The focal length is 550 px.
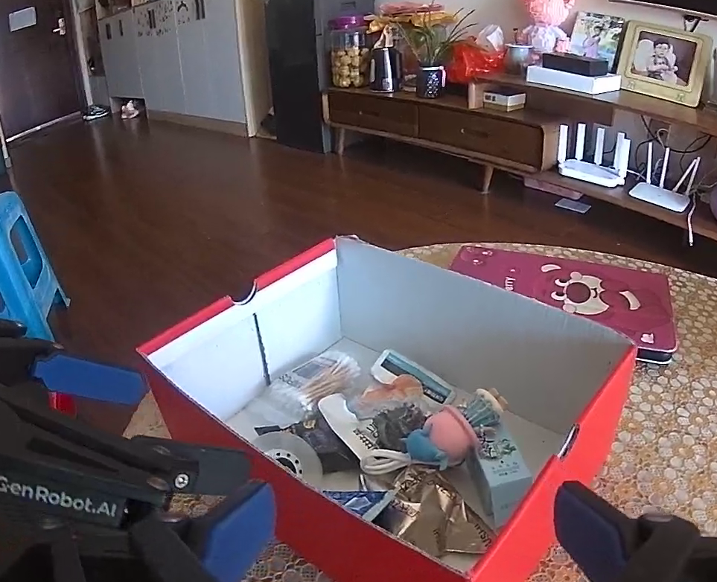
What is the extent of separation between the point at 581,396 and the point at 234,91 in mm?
3132

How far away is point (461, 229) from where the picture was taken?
1.904 metres

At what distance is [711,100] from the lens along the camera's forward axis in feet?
5.114

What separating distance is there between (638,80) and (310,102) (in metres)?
1.527

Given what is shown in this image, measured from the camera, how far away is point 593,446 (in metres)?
0.320

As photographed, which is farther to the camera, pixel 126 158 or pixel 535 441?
pixel 126 158

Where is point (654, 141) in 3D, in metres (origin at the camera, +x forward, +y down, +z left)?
(1.719, -0.559, -1.020)

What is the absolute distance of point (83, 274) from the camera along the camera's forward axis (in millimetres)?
1901

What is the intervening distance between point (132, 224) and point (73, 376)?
2.235 metres

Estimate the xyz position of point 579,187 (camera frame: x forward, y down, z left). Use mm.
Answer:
(1778, -369, -744)

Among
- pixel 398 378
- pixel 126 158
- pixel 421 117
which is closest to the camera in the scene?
pixel 398 378

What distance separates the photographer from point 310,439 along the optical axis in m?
0.392

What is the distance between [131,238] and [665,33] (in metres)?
2.160

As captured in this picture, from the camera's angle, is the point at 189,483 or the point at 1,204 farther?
the point at 1,204

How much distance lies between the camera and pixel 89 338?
1.518m

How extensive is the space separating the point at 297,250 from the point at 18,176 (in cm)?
281.5

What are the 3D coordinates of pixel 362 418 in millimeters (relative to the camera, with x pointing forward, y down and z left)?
(413, 96, -3)

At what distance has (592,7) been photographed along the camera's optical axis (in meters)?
1.757

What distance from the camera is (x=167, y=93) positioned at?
147.31 inches

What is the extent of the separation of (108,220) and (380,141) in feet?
4.393

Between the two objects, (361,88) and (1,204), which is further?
(361,88)

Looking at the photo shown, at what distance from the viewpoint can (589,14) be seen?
1791mm

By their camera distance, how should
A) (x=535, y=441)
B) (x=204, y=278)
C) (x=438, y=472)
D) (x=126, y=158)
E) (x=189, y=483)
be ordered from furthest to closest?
(x=126, y=158)
(x=204, y=278)
(x=535, y=441)
(x=438, y=472)
(x=189, y=483)
